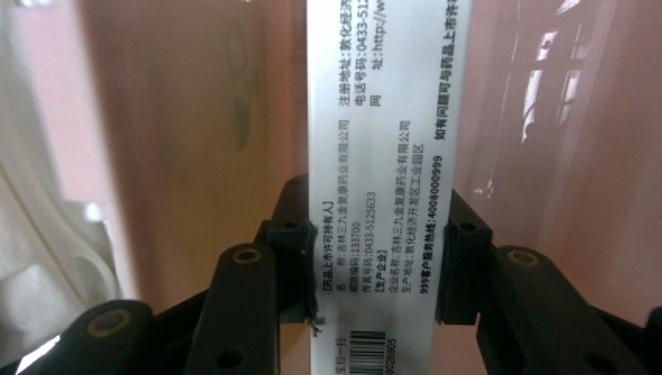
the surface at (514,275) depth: 6.6 cm.
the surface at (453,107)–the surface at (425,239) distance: 3.0 cm.
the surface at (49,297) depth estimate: 20.7 cm.
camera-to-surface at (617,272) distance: 19.0 cm.
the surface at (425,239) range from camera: 7.8 cm.
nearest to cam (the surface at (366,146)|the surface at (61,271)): The surface at (366,146).
